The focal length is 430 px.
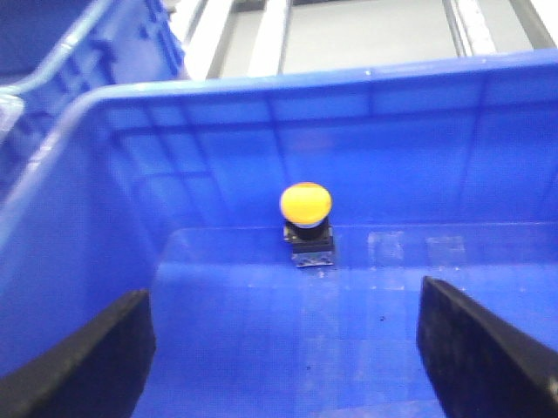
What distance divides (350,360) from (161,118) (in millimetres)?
219

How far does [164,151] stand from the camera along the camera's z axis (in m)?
0.331

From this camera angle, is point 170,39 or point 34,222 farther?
point 170,39

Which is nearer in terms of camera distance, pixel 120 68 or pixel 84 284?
pixel 84 284

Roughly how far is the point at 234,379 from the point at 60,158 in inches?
7.58

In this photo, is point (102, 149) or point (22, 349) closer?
point (22, 349)

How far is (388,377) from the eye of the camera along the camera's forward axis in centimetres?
29.6

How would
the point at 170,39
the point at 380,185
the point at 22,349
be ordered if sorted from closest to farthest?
the point at 22,349, the point at 380,185, the point at 170,39

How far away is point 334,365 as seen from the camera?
1.009 ft

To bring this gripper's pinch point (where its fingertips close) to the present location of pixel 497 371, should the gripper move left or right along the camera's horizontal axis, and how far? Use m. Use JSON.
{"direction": "right", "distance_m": 0.039}

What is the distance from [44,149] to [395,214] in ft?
0.864

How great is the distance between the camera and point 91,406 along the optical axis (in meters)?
0.083

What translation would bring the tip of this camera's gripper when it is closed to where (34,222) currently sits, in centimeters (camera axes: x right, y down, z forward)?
(-14.2, -1.9, 12.9)

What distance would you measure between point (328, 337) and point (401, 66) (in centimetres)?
19.8

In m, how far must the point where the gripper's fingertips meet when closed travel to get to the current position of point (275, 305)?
0.234

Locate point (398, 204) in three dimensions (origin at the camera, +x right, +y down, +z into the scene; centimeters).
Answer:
(9.5, 0.3, 35.0)

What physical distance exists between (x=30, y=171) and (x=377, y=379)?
10.25 inches

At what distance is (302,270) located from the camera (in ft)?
1.184

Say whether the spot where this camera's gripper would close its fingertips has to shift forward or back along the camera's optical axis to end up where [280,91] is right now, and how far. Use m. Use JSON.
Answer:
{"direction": "forward", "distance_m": 0.160}

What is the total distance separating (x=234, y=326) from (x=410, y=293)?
0.140m

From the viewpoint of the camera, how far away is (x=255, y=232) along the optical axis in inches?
15.43

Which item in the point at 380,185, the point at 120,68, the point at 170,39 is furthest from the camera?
the point at 170,39

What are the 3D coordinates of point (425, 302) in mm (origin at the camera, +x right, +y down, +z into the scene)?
(37, 27, 111)

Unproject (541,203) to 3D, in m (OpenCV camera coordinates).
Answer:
(0.199, 0.003, 0.331)

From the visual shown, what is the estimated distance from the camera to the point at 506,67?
0.250m

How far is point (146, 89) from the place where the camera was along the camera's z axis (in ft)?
0.972

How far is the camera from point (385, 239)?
0.365 metres
